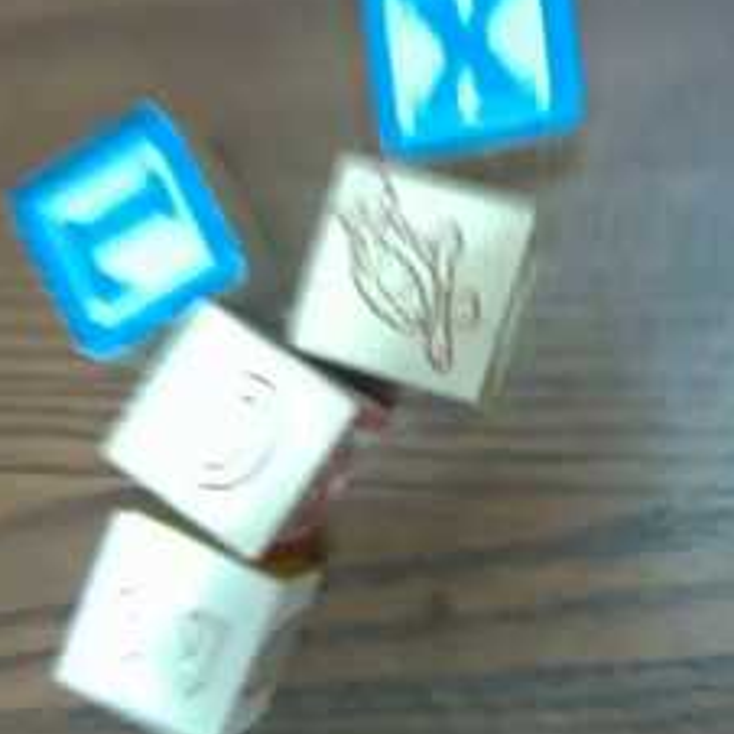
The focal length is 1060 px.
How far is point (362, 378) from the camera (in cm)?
18.6
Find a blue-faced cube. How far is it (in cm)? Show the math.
Position in the image: (469, 4)
Edges: (372, 56), (572, 31)
Span in the image = √((572 − 372)² + (56 − 31)²) = 202 px
True span ≈ 2.9 cm
Depth = focal length × true span / span in the image = 1060 × 2.9 / 202 = 15.2 cm
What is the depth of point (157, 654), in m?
0.168
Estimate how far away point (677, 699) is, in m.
0.179
